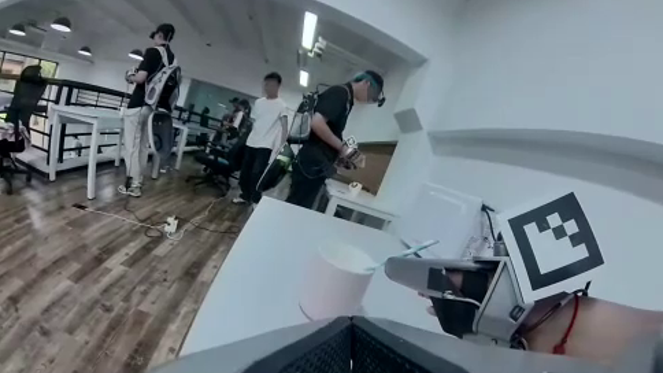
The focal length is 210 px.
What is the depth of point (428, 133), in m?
1.622
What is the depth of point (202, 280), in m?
1.117
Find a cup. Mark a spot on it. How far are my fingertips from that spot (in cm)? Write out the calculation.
Where the fingertips would meet: at (361, 312), depth ≈ 11.0 cm
Cup: at (337, 277), depth ≈ 23.5 cm
Forward = object depth − fingertip depth = 23.5 − 11.0 = 12.5 cm
Right of the fingertips ≈ -2.0 cm
Down from the fingertips ≈ 1.7 cm
Straight-line distance = √(forward² + right² + down²) = √(12.5² + (-2.0)² + 1.7²) = 12.8 cm
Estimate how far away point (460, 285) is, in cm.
16.6
